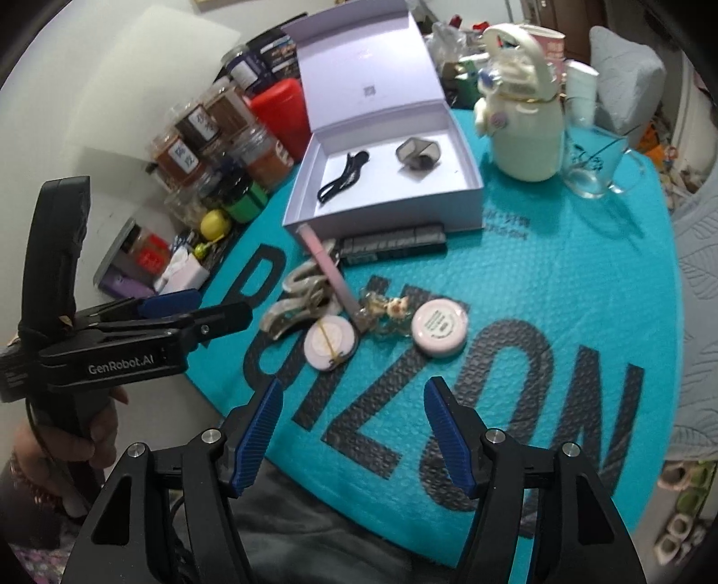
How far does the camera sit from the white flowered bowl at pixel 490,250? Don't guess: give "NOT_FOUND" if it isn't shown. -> NOT_FOUND
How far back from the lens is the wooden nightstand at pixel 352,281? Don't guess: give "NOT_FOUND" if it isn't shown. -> NOT_FOUND
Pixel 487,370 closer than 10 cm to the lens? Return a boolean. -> False
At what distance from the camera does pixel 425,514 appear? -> It's about 17.2 cm away.
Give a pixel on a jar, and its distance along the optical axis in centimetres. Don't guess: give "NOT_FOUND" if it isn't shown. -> 440,328, 22.2 cm
